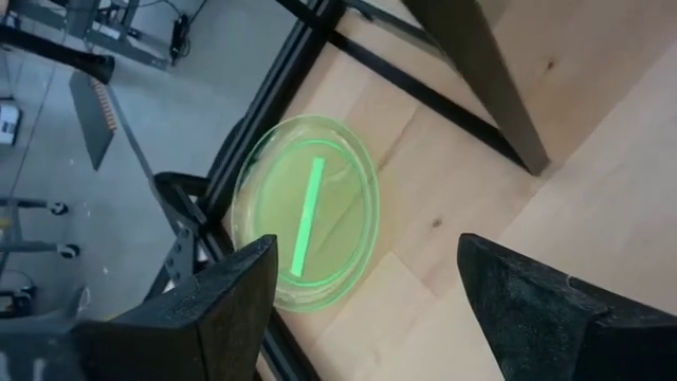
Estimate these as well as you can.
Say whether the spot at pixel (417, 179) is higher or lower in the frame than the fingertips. In the frame, the spot at pixel (417, 179) appears higher than the fingertips.
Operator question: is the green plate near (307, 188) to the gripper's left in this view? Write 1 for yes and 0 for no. 1
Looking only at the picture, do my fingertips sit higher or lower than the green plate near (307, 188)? In the picture, the fingertips appear lower than the green plate near (307, 188).
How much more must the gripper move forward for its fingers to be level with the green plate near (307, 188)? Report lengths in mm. Still 166 millimetres.
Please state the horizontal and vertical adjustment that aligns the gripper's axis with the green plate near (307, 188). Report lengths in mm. Shift 38 millimetres to the left and 35 millimetres down.
